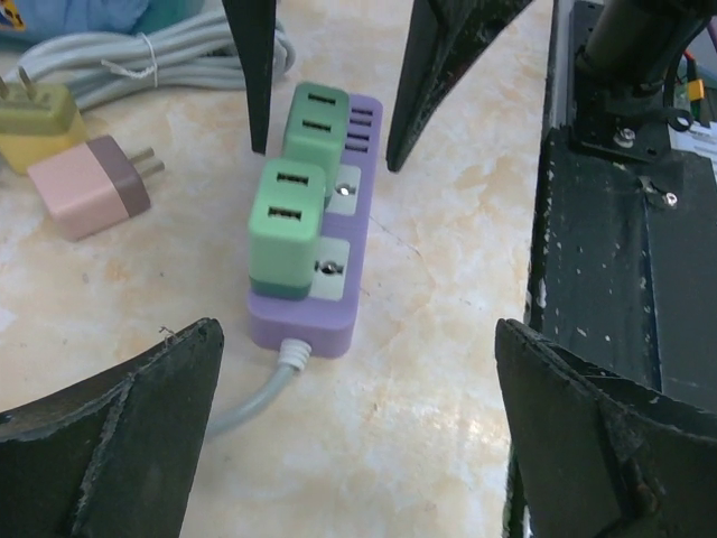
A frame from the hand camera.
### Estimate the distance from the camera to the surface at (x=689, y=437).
2.5 inches.

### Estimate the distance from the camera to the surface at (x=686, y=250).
11.3 inches.

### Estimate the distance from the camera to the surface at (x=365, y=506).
7.8 inches.

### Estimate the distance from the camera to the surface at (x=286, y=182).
7.4 inches.

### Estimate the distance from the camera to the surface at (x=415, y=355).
9.4 inches.

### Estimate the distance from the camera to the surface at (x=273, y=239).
7.0 inches.

